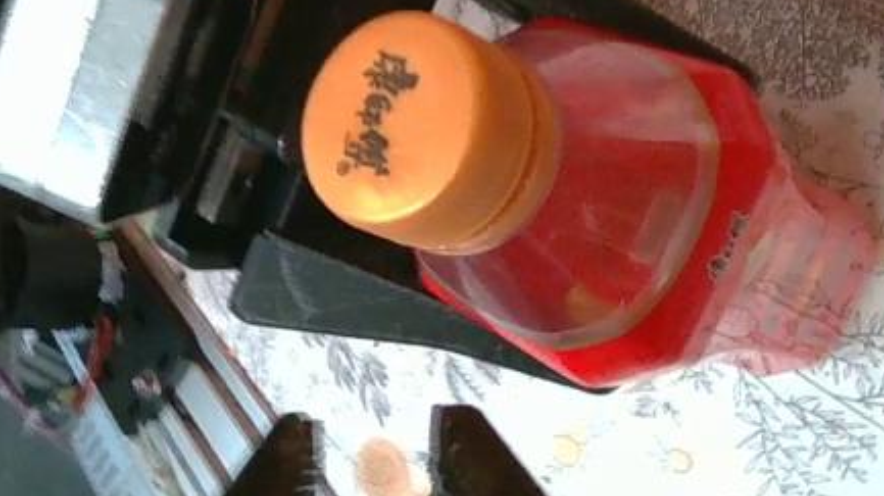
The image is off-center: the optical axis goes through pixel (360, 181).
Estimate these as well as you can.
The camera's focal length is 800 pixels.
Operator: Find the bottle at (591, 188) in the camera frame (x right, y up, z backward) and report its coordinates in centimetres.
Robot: [3.3, -0.1, -11.3]
